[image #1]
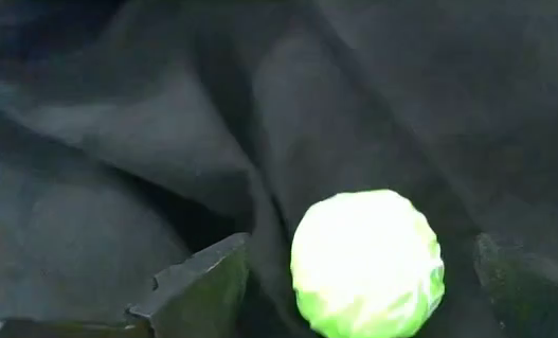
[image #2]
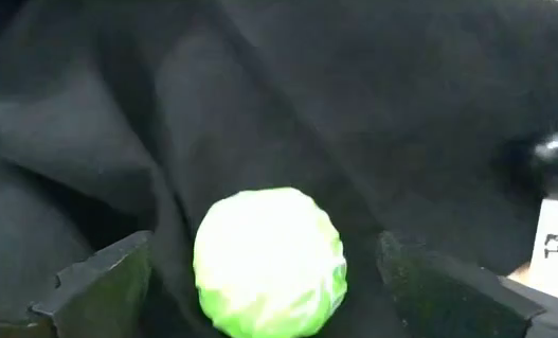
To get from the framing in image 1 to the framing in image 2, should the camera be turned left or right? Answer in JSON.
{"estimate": "right"}
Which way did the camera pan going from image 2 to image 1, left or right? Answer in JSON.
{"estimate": "left"}
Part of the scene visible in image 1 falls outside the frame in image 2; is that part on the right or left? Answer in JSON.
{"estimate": "left"}
